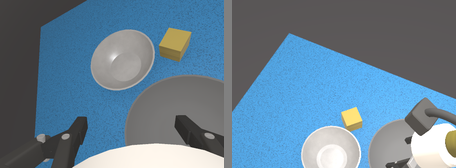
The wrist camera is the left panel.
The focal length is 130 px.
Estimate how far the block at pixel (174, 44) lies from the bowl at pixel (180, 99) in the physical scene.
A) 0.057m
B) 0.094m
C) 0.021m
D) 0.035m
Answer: B)
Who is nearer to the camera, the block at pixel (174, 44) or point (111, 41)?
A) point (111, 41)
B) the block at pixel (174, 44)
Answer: B)
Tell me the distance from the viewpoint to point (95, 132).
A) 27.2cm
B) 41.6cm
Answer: A)
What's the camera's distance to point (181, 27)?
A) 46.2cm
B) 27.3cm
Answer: B)
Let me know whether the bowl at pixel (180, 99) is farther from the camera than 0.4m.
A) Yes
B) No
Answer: B)
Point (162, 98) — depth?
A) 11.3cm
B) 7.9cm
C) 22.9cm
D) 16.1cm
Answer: C)
